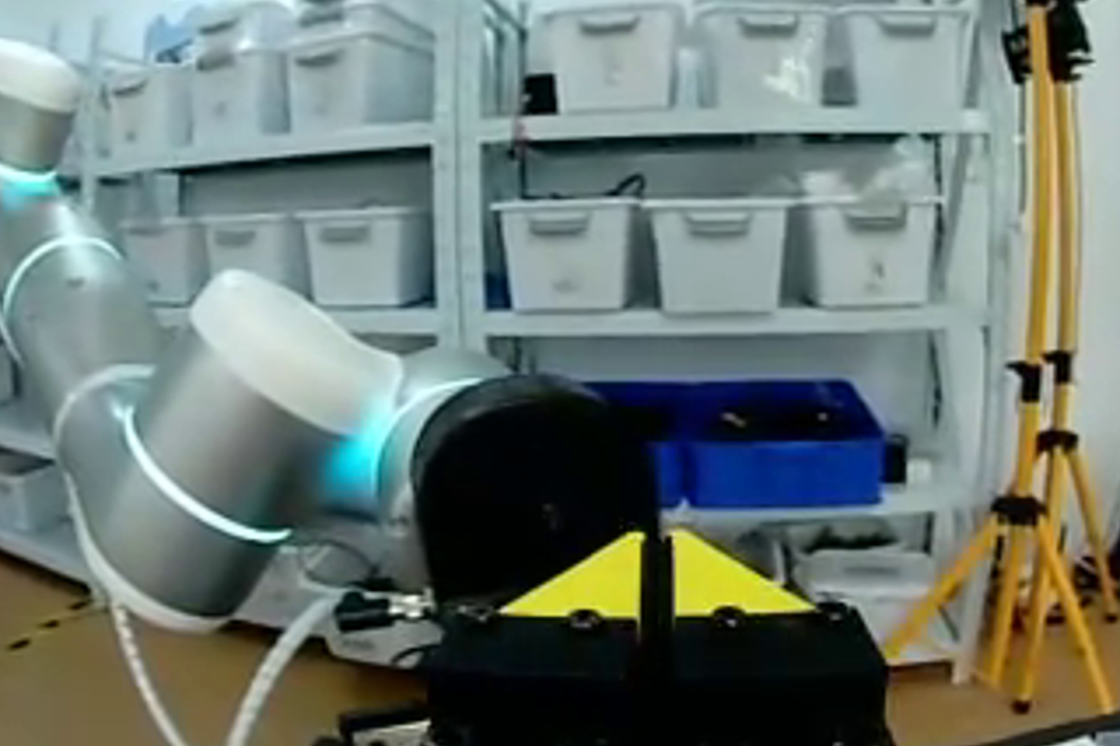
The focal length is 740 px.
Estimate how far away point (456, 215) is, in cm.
156.2
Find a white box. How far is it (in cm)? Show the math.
Pixel: (565, 250)
Edges: (505, 253), (631, 253)
Size in the image = 631 - 505 = 126 px
Real size ≈ 26.1 cm
Distance from the camera = focal length · real size / size in the image = 740 · 26.1 / 126 = 153.3 cm
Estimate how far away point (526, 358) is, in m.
2.100
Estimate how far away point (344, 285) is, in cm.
163.9
